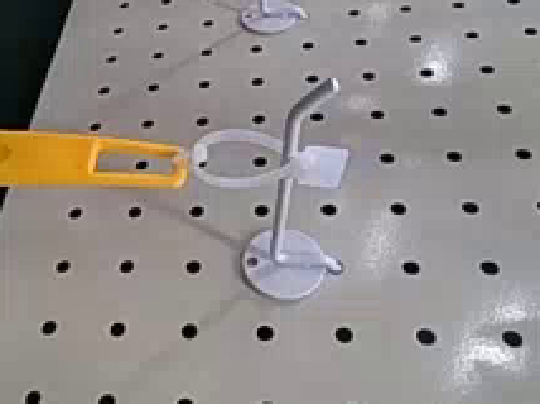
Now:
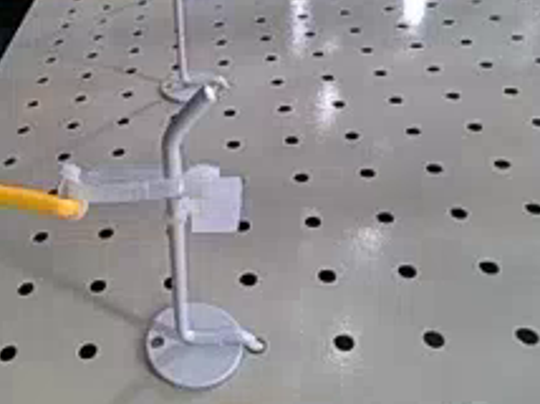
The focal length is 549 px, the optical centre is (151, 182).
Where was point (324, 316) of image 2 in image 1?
[394, 245]
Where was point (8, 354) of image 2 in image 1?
[127, 267]
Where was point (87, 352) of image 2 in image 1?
[192, 267]
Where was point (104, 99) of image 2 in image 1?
[186, 28]
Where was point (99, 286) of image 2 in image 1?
[198, 211]
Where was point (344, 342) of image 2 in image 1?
[411, 267]
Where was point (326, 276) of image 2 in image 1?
[397, 209]
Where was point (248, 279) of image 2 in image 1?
[328, 209]
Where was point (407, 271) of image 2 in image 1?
[470, 207]
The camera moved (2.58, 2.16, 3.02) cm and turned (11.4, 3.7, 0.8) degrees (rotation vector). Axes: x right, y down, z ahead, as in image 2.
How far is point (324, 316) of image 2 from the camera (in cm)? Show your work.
In image 1: (394, 245)
Lens distortion: small
Without the rotation = (394, 245) rotated by (-11.4, -3.7, -0.8) degrees = (364, 353)
Disparity in x = 364 - 324 = 40 px
Pixels from centre = 364 - 151 = 213 px
Depth = (focal length * move right - pixels from centre * move ahead) / disparity = (549 * 2.58 - 213 * 3.02) / 40 = (1416.42 - 643.26) / 40 = 773.16 / 40 = 19.3 cm
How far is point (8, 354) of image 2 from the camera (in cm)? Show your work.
In image 1: (127, 267)
Lens distortion: small
Without the rotation = (127, 267) rotated by (-11.4, -3.7, -0.8) degrees = (91, 385)
Disparity in x = 91 - 8 = 83 px
Pixels from centre = 91 - 151 = -60 px
Depth = (focal length * move right - pixels from centre * move ahead) / disparity = (549 * 2.58 - (-60) * 3.02) / 83 = (1416.42 - (-181.2)) / 83 = 1597.62 / 83 = 19.2 cm
